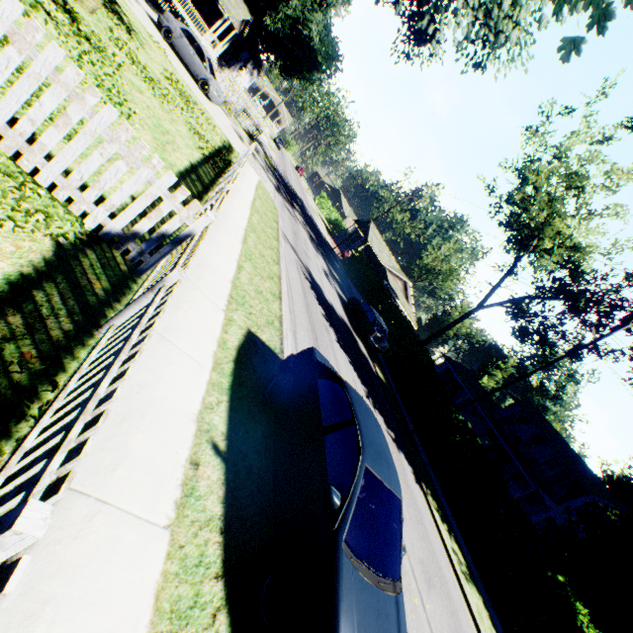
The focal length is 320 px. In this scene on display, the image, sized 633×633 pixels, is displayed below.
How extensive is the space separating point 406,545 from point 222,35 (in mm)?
58023

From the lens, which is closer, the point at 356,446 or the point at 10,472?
the point at 10,472

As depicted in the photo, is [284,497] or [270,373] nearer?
[284,497]

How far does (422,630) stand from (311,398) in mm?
5555

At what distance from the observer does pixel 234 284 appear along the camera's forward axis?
758cm

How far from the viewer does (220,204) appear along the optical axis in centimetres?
635

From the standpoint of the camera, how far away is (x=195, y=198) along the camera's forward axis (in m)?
8.78

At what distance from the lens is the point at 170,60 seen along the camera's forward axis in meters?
16.8

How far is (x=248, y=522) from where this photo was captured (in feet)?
12.9

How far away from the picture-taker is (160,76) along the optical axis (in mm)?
13062

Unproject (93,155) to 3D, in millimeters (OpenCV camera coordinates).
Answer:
(-2815, -2028, 3994)

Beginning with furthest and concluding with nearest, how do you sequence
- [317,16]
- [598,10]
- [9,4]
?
1. [317,16]
2. [598,10]
3. [9,4]

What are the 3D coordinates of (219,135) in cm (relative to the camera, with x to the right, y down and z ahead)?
(-518, -959, 1681)

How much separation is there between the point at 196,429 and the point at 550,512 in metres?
36.7

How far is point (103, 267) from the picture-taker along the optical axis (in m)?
4.34

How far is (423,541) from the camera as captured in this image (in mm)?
9289

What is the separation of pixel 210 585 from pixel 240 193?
13.1 metres

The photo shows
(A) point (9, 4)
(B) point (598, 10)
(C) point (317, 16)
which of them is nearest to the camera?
(A) point (9, 4)

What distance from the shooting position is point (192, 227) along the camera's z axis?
15.1 feet

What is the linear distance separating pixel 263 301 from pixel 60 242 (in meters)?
5.00

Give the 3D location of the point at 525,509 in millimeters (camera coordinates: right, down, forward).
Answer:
(18971, 17536, 28703)

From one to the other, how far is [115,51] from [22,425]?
1225 cm
